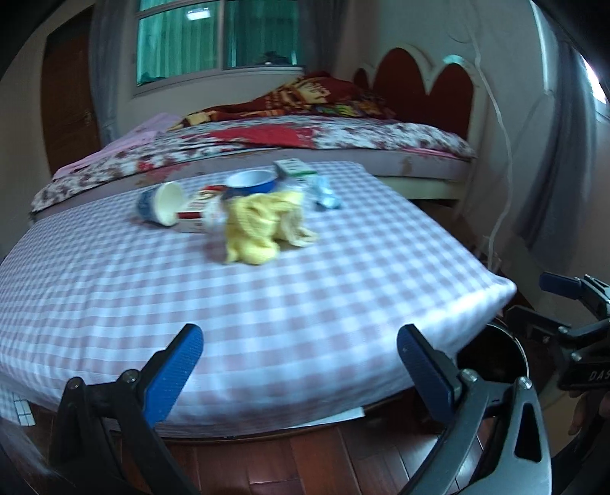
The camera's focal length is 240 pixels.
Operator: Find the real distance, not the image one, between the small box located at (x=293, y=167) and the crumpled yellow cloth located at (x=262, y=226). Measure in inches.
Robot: My estimate is 9.8 inches.
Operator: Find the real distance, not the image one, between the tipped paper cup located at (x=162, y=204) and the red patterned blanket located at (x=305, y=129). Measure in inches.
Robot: My estimate is 20.3 inches.
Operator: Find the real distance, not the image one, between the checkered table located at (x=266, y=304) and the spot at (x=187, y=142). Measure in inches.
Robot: My estimate is 23.5 inches.
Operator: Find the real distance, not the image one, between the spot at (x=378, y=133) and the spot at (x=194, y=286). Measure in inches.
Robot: My estimate is 29.7 inches.
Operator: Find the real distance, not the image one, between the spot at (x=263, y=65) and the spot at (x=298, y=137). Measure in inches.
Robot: My estimate is 65.3 inches.
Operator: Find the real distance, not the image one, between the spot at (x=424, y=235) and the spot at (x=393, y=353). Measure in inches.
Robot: My estimate is 7.9 inches.
